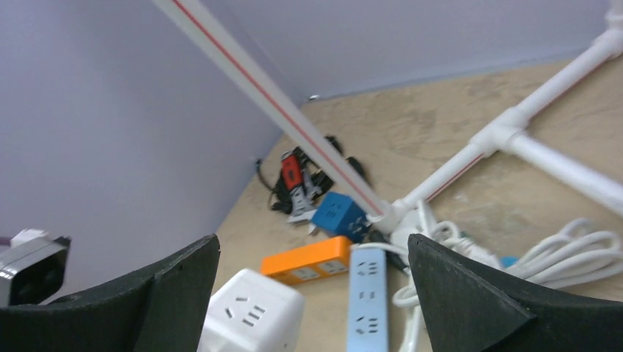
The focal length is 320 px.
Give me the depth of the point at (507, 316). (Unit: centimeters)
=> 6.8 centimeters
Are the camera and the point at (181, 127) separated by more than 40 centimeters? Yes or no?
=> yes
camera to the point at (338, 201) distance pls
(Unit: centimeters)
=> 46.3 centimeters
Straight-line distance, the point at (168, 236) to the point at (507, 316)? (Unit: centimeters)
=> 74.9 centimeters
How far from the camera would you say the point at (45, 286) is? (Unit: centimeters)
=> 23.5 centimeters
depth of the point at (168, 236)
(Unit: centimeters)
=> 71.6 centimeters
